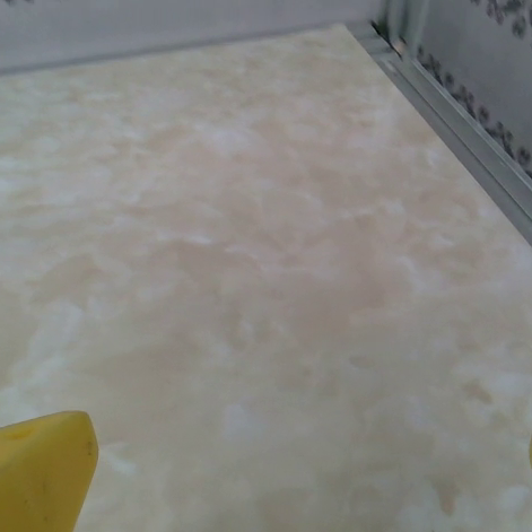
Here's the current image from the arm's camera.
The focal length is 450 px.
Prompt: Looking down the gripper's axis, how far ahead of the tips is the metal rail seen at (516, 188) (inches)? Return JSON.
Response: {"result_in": 9}

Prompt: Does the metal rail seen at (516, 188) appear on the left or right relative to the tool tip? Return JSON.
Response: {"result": "right"}

